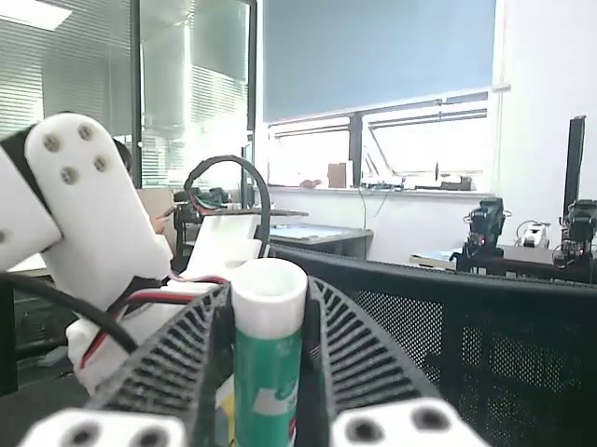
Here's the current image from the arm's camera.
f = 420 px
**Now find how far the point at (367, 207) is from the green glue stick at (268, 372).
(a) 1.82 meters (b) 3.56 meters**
b

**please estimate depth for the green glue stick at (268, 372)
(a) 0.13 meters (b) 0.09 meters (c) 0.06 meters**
a

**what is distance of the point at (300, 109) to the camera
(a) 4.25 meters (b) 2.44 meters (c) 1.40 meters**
a

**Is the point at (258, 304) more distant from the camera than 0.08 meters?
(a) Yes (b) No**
a

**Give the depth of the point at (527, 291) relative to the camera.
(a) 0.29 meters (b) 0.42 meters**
b

